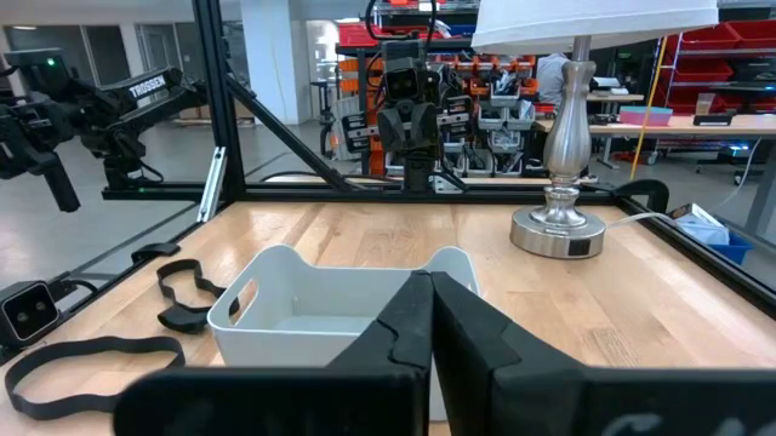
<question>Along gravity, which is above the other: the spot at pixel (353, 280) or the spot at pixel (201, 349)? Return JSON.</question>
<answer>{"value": "spot at pixel (353, 280)"}</answer>
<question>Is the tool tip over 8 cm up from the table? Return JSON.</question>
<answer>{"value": true}</answer>
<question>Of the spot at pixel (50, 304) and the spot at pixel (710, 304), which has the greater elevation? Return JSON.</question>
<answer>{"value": "spot at pixel (50, 304)"}</answer>
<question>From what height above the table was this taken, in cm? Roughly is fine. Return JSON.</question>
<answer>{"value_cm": 25}</answer>
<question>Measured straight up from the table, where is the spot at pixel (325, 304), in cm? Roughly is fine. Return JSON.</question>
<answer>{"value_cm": 2}</answer>
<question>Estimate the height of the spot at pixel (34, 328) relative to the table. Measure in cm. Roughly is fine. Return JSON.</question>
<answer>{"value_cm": 2}</answer>
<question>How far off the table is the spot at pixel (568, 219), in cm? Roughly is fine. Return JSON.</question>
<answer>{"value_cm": 4}</answer>
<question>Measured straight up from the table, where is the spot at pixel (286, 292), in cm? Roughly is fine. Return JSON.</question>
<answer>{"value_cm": 4}</answer>
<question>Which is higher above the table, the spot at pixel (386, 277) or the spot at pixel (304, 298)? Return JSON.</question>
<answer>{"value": "spot at pixel (386, 277)"}</answer>
